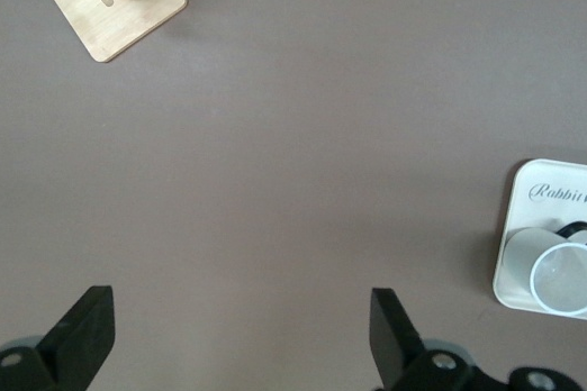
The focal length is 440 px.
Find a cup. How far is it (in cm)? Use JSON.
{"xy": [563, 272], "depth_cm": 61.3}
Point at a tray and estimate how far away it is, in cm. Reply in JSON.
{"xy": [556, 193], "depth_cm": 61.8}
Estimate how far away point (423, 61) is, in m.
0.61
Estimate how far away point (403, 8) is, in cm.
60.6
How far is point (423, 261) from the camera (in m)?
0.64
